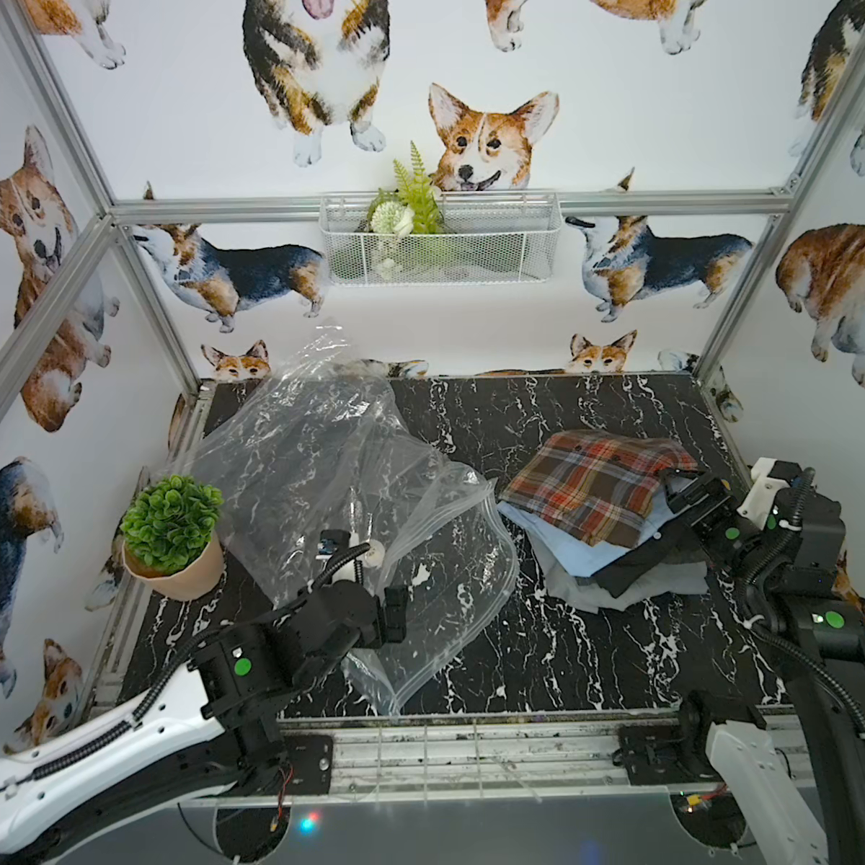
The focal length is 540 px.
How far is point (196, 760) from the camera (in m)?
0.603
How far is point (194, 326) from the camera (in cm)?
114.9
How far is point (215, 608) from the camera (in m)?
0.902
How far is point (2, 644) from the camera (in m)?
0.690
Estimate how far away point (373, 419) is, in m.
1.156
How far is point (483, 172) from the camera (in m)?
0.924
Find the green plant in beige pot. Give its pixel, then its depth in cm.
(172, 546), 82.5 cm
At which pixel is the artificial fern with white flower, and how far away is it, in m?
(413, 207), 0.832 m
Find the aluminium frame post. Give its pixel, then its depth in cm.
(862, 52), 78.5 cm
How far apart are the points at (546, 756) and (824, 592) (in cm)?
44.0
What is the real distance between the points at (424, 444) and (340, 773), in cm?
59.2
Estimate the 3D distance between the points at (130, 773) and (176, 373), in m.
0.895
